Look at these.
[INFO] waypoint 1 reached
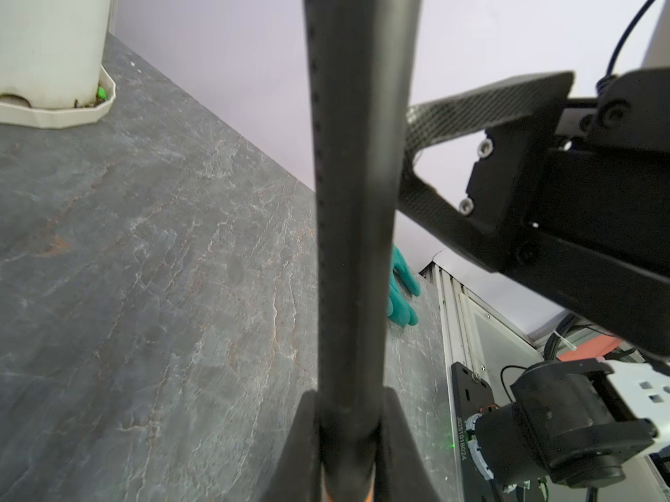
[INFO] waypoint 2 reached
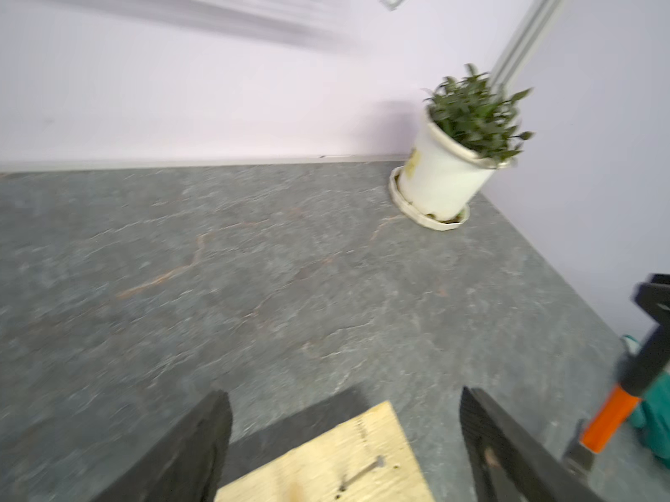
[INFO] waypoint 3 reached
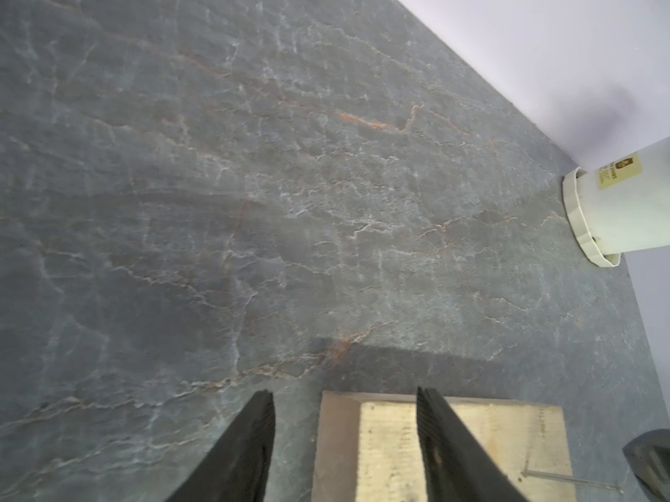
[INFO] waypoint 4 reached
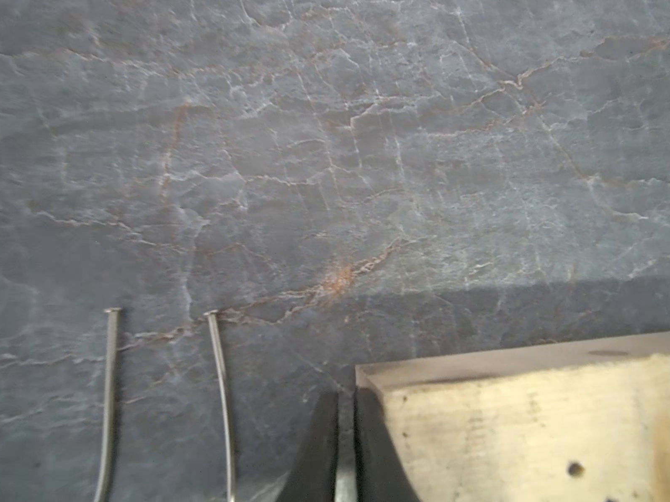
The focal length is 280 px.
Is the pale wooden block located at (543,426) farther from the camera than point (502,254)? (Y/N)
N
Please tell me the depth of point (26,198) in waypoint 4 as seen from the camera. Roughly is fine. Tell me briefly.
Approximately 11cm.
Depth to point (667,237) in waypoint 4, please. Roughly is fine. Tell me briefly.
Around 16cm.
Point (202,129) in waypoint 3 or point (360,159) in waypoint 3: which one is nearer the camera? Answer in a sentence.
It's point (202,129) in waypoint 3.
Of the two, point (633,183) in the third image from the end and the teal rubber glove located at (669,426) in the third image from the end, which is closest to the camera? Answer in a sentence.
That's the teal rubber glove located at (669,426) in the third image from the end.
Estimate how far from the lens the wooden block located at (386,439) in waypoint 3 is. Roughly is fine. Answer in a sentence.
The camera is 13cm from the wooden block located at (386,439) in waypoint 3.
